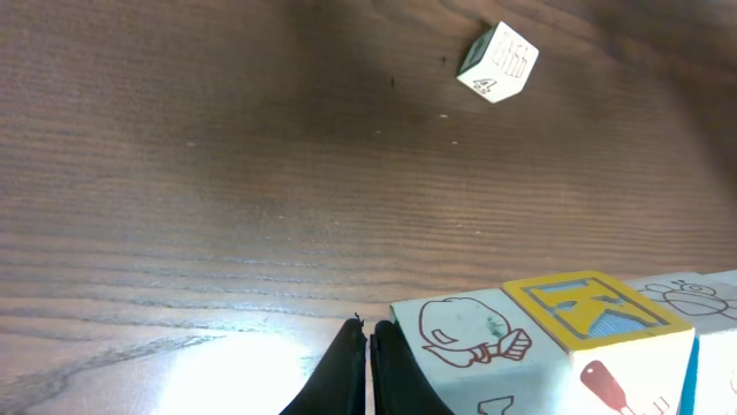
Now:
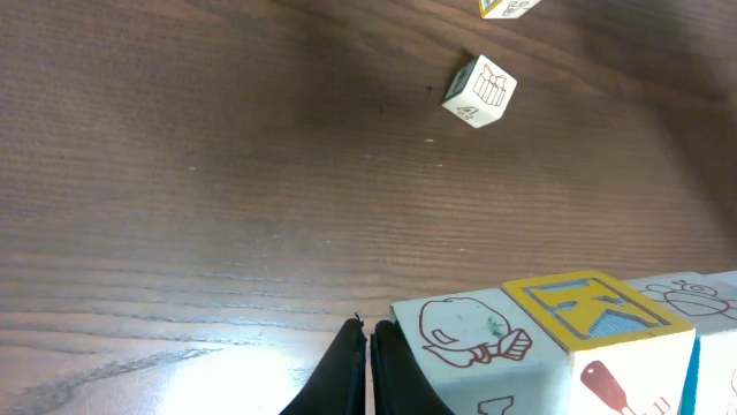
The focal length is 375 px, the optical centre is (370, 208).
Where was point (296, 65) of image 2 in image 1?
[301, 33]
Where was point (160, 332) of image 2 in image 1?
[160, 318]
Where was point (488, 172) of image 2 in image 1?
[505, 150]
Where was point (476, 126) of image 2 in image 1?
[493, 100]
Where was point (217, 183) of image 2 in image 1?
[217, 160]
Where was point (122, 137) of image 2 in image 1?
[115, 110]
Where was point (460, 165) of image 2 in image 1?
[475, 142]
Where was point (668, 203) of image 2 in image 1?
[692, 184]
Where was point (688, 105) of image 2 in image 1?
[716, 80]
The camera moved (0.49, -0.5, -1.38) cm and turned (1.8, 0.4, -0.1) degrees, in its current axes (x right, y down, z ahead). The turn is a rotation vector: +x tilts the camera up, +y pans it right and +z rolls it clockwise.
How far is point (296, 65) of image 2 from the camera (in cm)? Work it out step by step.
Same point in image 1: (301, 33)
Lens distortion: small
With the camera's turn undone = (301, 33) rotated by (-1.8, -0.4, 0.1) degrees = (300, 47)
Disparity in y = 47 - 65 = -18 px
Pixels from centre = 47 - 208 = -161 px
Depth = (focal length × move down - pixels from centre × move ahead) / disparity = (375 × (-0.5) - (-161) × (-1.38)) / (-18) = (-187.5 - 222.18) / (-18) = -409.68 / (-18) = 22.8 cm
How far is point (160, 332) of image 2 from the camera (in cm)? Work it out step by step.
Same point in image 1: (160, 318)
Lens distortion: small
With the camera's turn undone = (160, 318) rotated by (-1.8, -0.4, 0.1) degrees = (154, 331)
Disparity in x = 154 - 160 = -6 px, too small to triangulate
Estimated depth ≈ 19.7 cm
